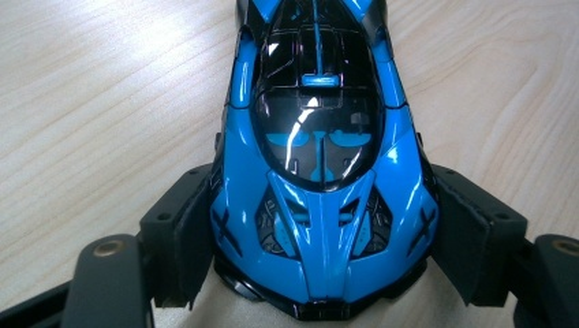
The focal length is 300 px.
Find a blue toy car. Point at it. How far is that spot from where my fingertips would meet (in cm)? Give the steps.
Where the fingertips would meet: at (315, 183), depth ≈ 11.4 cm
Blue toy car: at (324, 208), depth ≈ 7.7 cm
Ahead = object depth - fingertip depth = 7.7 - 11.4 = -3.7 cm
Right of the fingertips ≈ -0.1 cm
Down from the fingertips ≈ 0.4 cm
Total distance = √(ahead² + right² + down²) = √((-3.7)² + (-0.1)² + 0.4²) = 3.7 cm
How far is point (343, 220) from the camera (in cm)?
7.6
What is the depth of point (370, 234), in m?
0.075
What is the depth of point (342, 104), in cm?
8.5
